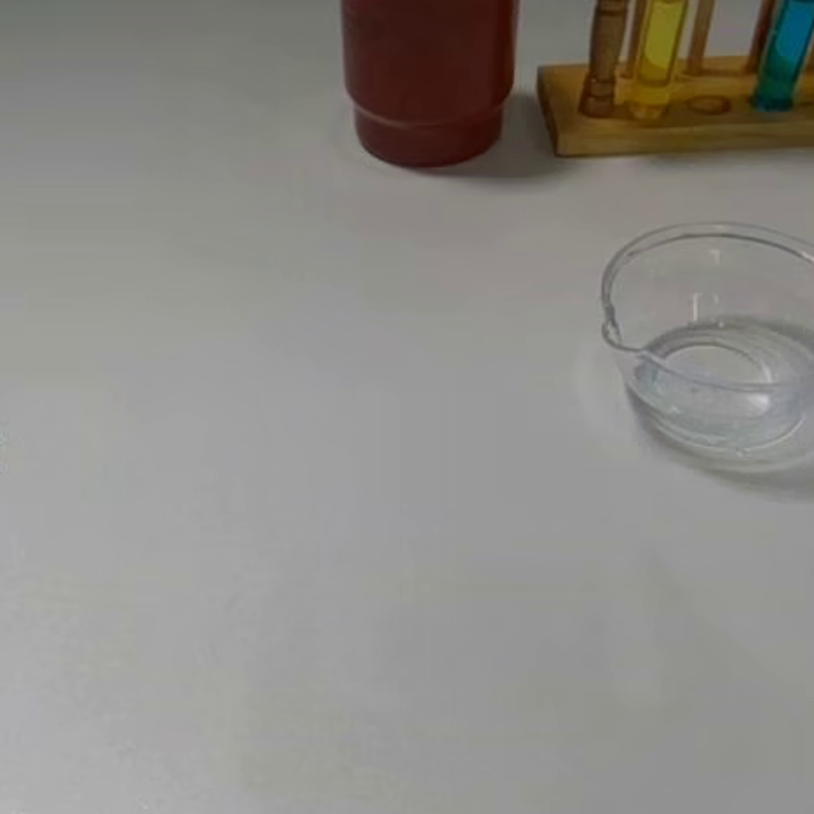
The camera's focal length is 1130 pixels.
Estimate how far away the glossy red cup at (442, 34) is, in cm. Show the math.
Real size ≈ 7.2 cm
Opposite edges: (344, 42), (512, 30)
Size in pixels = √((512 - 344)² + (42 - 30)²) = 168 px
Distance from the camera = focal length × real size / size in pixels = 1130 × 7.2 / 168 = 48.4 cm
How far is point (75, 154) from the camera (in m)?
0.53
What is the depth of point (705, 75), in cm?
52.0
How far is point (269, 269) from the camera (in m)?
0.46
